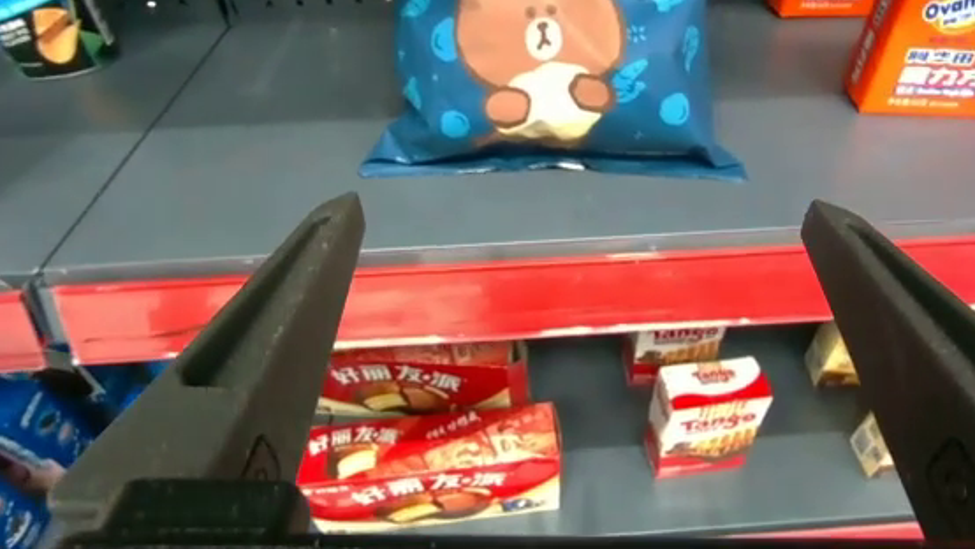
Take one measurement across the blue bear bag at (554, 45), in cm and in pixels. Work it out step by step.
Real size ≈ 15.4 cm
Opposite edges: (396, 44), (704, 47)
Apparent size = √((704 - 396)² + (47 - 44)²) = 308 px
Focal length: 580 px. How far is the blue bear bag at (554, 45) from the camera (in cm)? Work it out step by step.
Depth = focal length · real size / apparent size = 580 · 15.4 / 308 = 29.0 cm
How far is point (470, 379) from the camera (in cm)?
58.0
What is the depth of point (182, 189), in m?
0.312
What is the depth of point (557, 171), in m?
0.313
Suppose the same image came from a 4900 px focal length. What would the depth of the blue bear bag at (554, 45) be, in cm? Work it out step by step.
Depth = focal length · real size / apparent size = 4900 · 15.4 / 308 = 245.0 cm
